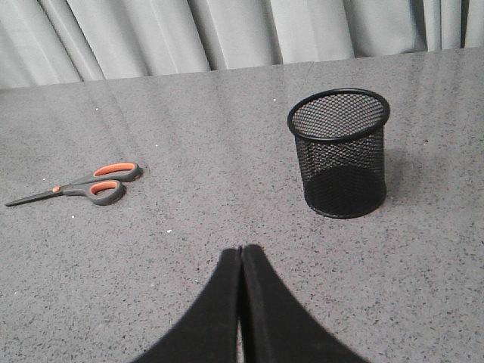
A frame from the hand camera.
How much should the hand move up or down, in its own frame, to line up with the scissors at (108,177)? 11.1 centimetres down
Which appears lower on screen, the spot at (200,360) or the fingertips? the spot at (200,360)
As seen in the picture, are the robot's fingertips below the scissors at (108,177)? yes
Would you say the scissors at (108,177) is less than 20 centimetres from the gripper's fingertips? no
